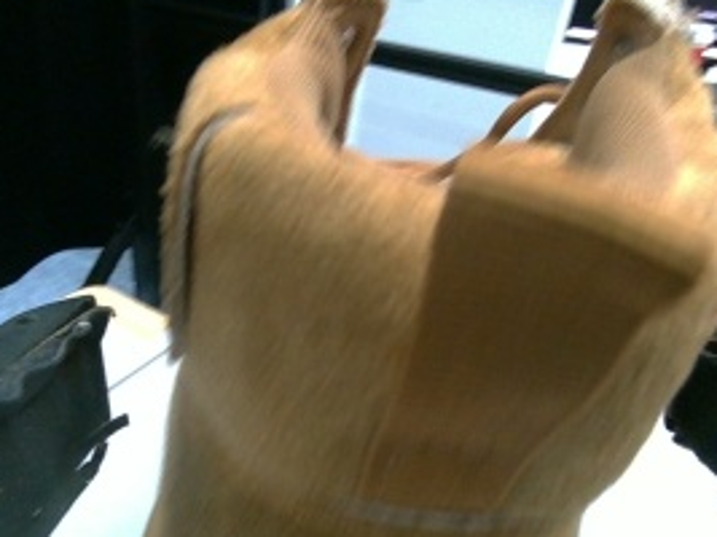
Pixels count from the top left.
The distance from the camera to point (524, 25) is 143 cm.
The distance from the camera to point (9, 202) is 129 cm.
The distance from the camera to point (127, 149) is 142 cm.
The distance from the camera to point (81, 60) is 131 cm.
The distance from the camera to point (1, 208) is 128 cm.
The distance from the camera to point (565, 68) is 142 cm.
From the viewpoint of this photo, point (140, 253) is 152 cm away.
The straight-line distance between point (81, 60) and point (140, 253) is 49 cm.
